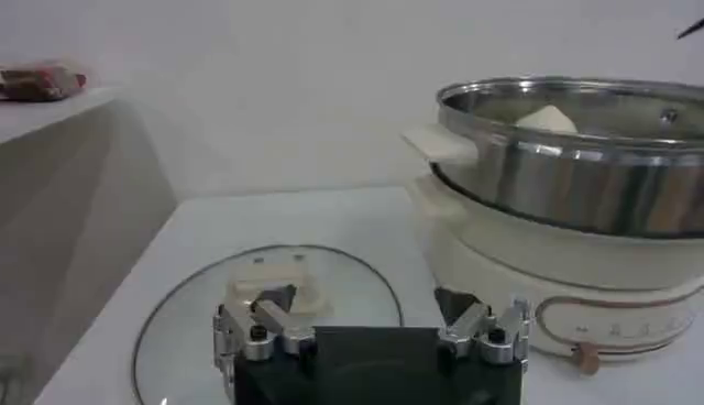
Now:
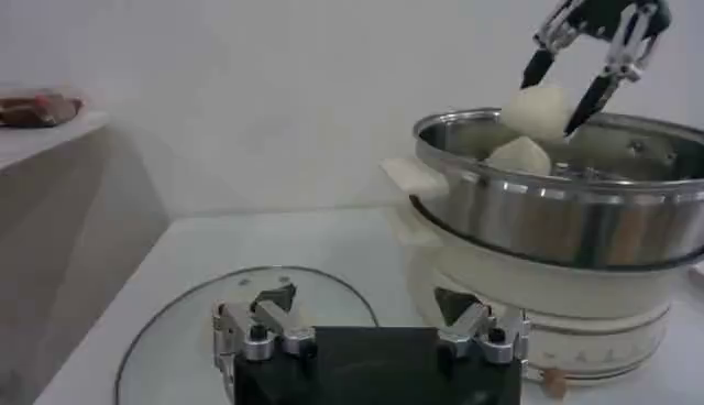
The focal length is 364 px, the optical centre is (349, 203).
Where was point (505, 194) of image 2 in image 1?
[537, 158]
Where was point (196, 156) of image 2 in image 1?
[204, 135]
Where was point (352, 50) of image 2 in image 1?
[365, 21]
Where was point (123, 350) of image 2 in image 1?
[136, 327]
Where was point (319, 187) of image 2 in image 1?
[330, 166]
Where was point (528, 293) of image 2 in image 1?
[560, 264]
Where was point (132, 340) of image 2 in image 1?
[144, 317]
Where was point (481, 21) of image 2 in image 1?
out of view
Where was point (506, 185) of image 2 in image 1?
[538, 148]
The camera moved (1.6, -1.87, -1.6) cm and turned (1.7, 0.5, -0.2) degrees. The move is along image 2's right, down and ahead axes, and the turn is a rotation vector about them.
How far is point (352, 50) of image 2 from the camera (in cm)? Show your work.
Same point in image 1: (365, 21)
Lens distortion: small
Without the rotation = (365, 21) rotated by (-1.7, -0.5, 0.2) degrees = (362, 34)
Shift in y = 34 − 50 = -16 px
Pixels from centre = 34 − 203 = -169 px
Depth = (focal length × move down − pixels from centre × move ahead) ÷ shift = (364 × (-1.87) − (-169) × (-1.6)) ÷ (-16) = (-680.68 − 270.4) ÷ (-16) = -951.08 ÷ (-16) = 59.4 cm
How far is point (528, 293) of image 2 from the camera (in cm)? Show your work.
Same point in image 1: (560, 264)
Lens distortion: small
Without the rotation = (560, 264) rotated by (-1.7, -0.5, 0.2) degrees = (557, 276)
Shift in x = 557 − 528 = 29 px
Pixels from centre = 557 − 349 = 208 px
Depth = (focal length × move right − pixels from centre × move ahead) ÷ shift = (364 × 1.6 − 208 × (-1.6)) ÷ 29 = (582.4 − (-332.8)) ÷ 29 = 915.2 ÷ 29 = 31.6 cm
